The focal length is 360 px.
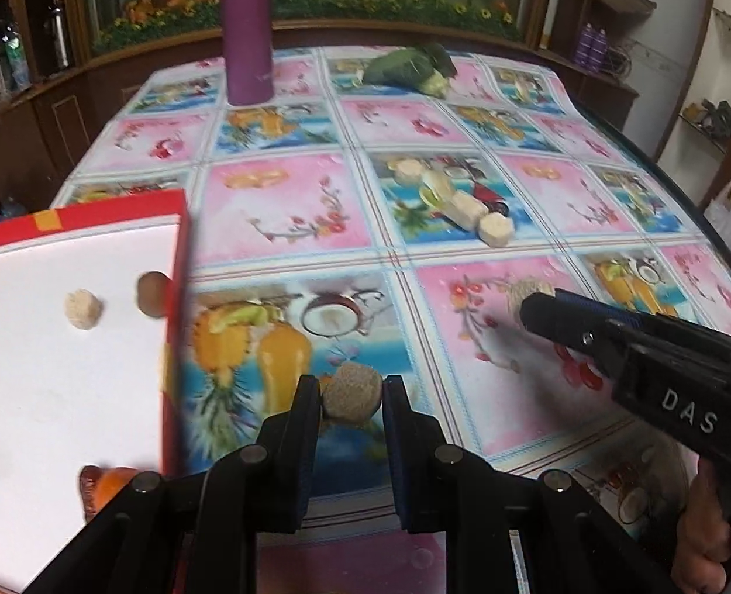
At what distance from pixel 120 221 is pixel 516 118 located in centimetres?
51.0

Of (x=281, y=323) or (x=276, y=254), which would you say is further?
(x=276, y=254)

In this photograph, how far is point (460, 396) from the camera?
17.9cm

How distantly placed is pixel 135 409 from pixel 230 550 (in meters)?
0.136

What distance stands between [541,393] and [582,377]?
0.034 meters

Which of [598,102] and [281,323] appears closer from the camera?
[281,323]

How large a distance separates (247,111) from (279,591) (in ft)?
1.501

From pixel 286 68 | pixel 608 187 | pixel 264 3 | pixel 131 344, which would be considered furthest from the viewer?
pixel 286 68

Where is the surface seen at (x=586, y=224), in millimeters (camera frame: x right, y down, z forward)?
(213, -68, 294)

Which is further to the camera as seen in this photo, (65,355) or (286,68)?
(286,68)

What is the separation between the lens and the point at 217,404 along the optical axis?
0.541 ft

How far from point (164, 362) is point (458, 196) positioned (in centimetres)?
22.1

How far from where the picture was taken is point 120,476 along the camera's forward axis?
0.350ft

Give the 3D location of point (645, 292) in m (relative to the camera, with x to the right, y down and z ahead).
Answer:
(0.246, -0.003, 0.246)

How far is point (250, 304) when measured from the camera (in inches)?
8.09

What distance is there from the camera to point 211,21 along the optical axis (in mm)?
917

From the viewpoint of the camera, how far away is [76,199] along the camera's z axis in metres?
0.248

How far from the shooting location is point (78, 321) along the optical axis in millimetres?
161

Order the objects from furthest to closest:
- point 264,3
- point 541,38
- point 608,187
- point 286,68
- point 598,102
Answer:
point 598,102
point 541,38
point 286,68
point 608,187
point 264,3

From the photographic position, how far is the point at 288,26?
38.03 inches

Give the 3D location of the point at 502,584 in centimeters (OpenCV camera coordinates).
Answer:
(2.3, 4.7, 4.2)

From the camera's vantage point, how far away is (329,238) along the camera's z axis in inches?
9.77

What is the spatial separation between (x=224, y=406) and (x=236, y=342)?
0.125 feet
